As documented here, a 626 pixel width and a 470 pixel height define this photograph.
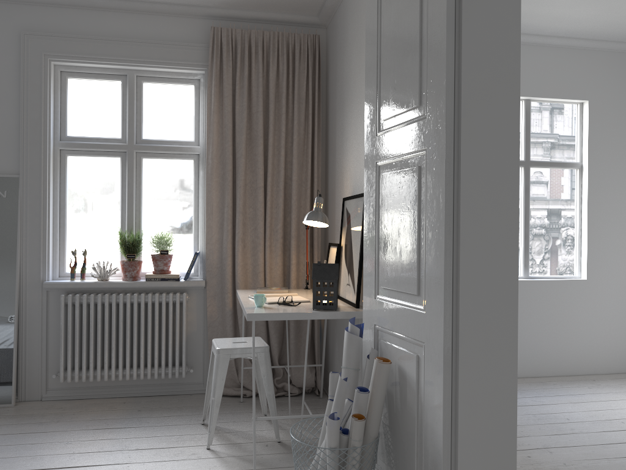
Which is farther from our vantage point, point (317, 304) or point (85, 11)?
point (85, 11)

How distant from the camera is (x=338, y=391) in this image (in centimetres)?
212

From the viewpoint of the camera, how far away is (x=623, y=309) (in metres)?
4.62

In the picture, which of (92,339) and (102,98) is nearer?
(92,339)

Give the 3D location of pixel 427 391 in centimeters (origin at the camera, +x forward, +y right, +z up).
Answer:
(199, 42, -58)

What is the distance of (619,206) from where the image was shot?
4.61 m

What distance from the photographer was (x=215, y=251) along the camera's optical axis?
3.89m

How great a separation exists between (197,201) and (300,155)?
85 cm

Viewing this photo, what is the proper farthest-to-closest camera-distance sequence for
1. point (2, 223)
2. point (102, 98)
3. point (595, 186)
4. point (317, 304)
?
point (595, 186) → point (102, 98) → point (2, 223) → point (317, 304)

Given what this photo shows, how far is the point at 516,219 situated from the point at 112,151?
3.01 meters

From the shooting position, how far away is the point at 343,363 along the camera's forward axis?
7.81 ft

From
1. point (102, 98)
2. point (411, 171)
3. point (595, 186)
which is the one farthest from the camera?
point (595, 186)

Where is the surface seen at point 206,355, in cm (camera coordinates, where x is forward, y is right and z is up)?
(396, -78, -89)

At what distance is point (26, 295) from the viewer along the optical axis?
3.72m

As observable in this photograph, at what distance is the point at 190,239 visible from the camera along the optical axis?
4069mm

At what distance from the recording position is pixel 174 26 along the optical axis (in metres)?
3.92

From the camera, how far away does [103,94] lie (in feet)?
13.0

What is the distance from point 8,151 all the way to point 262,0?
2040mm

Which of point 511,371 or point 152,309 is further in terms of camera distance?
point 152,309

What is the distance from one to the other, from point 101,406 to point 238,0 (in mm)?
2925

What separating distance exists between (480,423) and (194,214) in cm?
272

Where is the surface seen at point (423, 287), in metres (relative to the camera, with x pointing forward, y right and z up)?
(2.02, 0.41, -0.20)

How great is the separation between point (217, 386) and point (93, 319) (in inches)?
49.1
